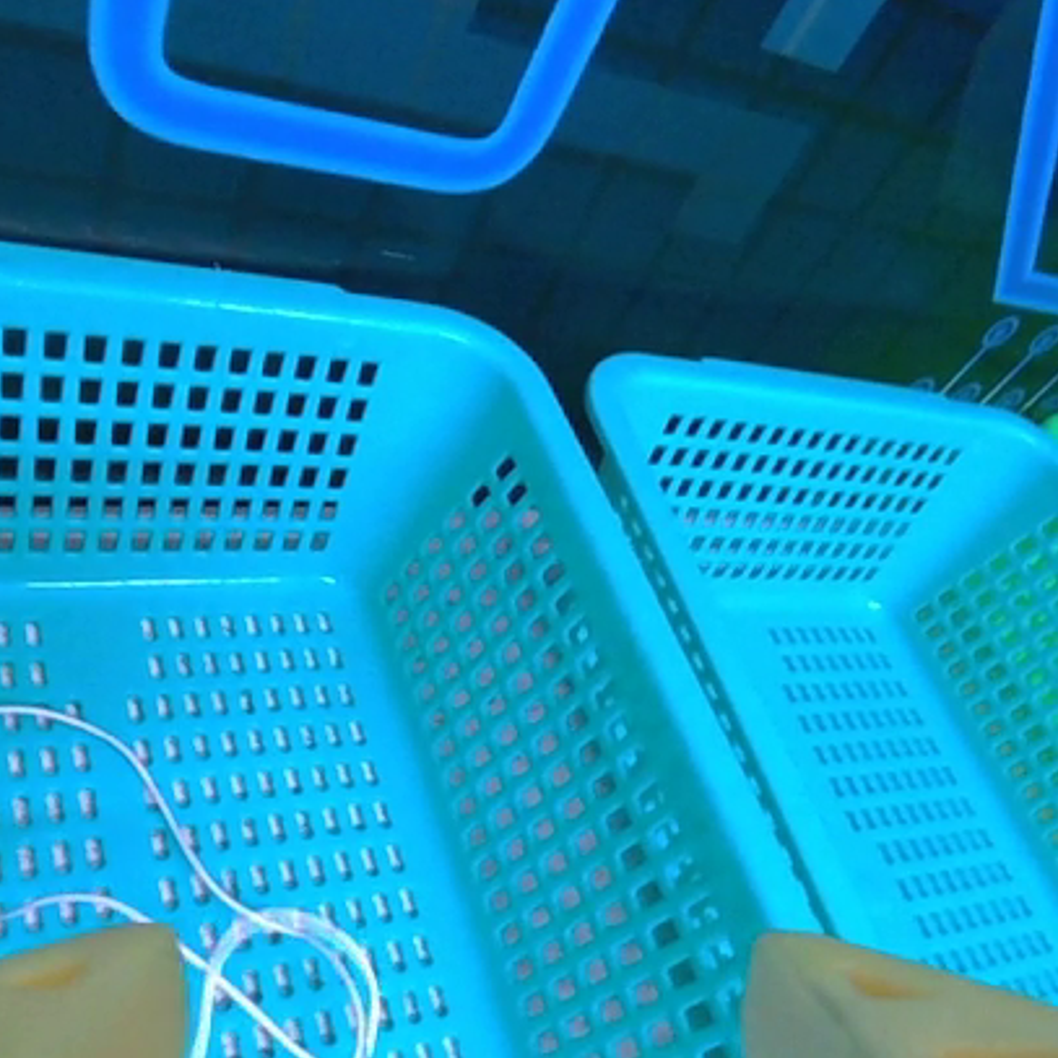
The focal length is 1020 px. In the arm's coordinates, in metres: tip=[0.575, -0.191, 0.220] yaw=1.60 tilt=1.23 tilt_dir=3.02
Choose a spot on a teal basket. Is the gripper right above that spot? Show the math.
Teal basket: pixel (1007, 752)
Going straight down, the gripper lands: below the picture
Offset right in the picture: about 0.337 m
Offset up in the picture: about 0.219 m
Picture right, in the arm's axes = (cos(yaw), sin(yaw)) = (cos(1.60), sin(1.60)) = (-0.029, 1.000)
Picture up, in the arm's axes = (-sin(yaw), cos(yaw)) = (-1.000, -0.029)
Move = offset right * picture right + offset up * picture up = 0.337 * (-0.029, 1.000) + 0.219 * (-1.000, -0.029) = (-0.229, 0.331) m
Target = tip + move = (0.575, -0.191) + (-0.229, 0.331) = (0.346, 0.140) m
Distance to move = sqrt((-0.229)^2 + 0.331^2) = 0.402 m
Lined up (within 0.02 m)? 0.402 >= 0.02, so no
